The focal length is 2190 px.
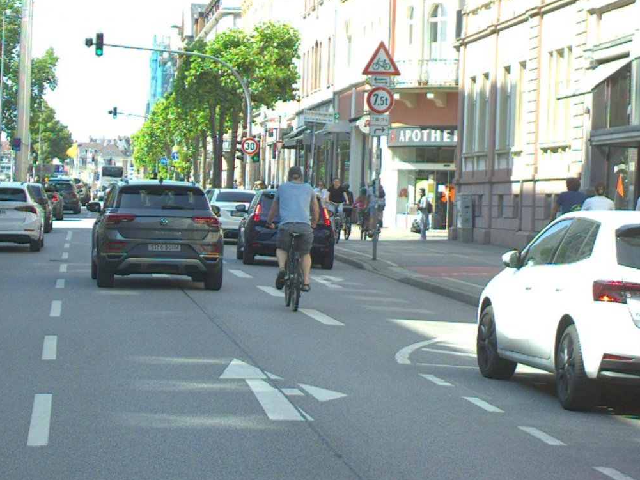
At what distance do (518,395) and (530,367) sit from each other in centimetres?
142

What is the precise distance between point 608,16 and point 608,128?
100 inches

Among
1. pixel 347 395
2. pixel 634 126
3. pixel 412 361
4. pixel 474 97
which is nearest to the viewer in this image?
pixel 347 395

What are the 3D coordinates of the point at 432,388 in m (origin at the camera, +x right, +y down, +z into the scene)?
(0.87, 1.13, 16.94)

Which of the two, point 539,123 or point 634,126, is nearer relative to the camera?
point 634,126

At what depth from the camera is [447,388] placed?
1697cm

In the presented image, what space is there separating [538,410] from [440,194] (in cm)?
5246

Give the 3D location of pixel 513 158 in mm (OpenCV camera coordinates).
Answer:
(5174, -2182, 59001)

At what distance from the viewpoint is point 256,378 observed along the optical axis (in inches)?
667

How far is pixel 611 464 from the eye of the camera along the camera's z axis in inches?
504

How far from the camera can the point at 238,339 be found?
823 inches

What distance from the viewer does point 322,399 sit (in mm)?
15320

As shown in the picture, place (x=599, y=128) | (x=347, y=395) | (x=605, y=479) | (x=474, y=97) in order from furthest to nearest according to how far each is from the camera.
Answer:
(x=474, y=97), (x=599, y=128), (x=347, y=395), (x=605, y=479)

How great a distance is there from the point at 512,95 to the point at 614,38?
11.7 m

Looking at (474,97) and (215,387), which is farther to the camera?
(474,97)

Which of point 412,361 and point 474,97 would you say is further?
point 474,97

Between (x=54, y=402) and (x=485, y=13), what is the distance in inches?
1973

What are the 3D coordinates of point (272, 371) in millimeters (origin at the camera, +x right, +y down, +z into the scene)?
(-380, 1042, 17527)

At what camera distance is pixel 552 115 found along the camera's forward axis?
176 ft

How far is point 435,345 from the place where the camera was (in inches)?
858

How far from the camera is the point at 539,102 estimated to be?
5633 cm

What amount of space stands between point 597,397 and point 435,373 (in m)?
2.85

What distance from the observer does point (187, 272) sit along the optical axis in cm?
3028
